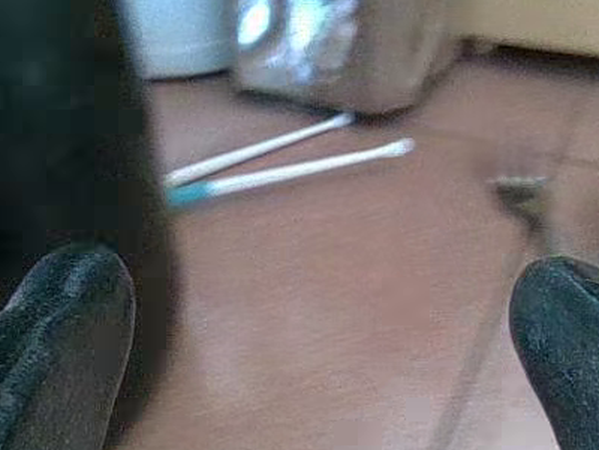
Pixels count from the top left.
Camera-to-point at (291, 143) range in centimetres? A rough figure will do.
32
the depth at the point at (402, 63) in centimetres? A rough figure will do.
31
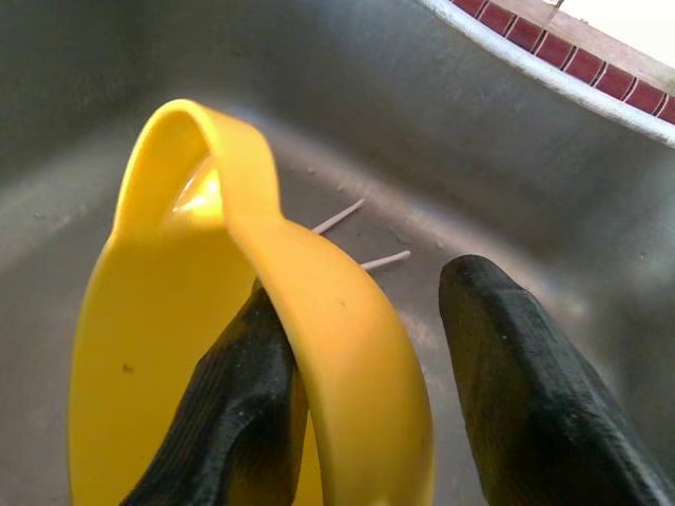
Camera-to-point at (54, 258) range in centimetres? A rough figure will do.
24
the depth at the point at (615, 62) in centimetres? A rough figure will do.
26
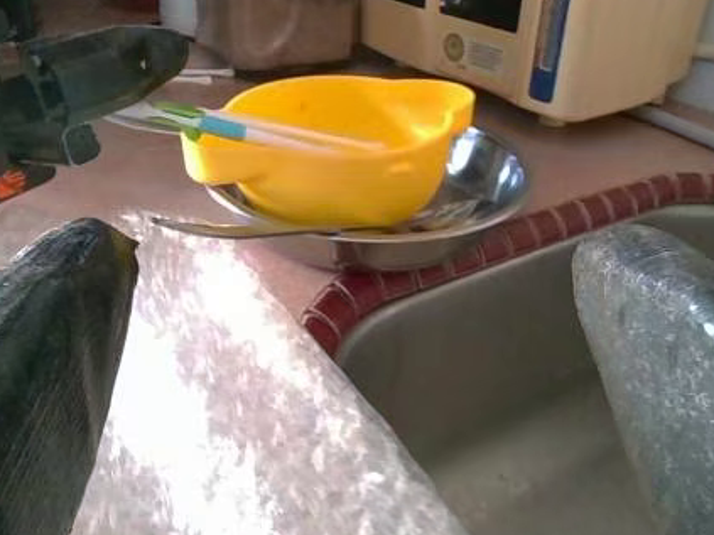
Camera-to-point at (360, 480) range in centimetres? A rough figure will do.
16
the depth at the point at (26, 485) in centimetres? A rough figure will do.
6
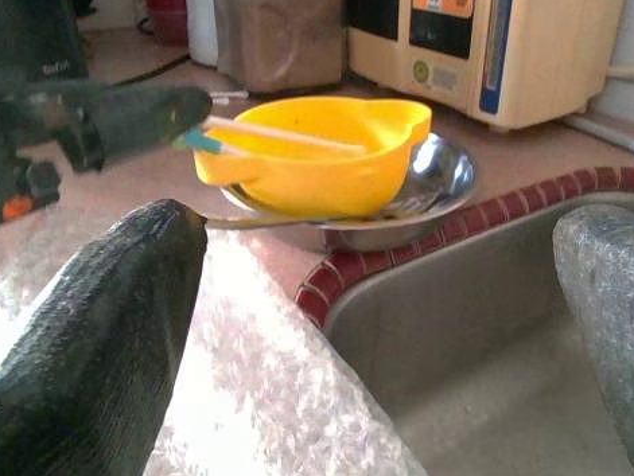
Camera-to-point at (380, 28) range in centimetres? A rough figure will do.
50
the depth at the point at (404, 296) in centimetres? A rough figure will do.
33
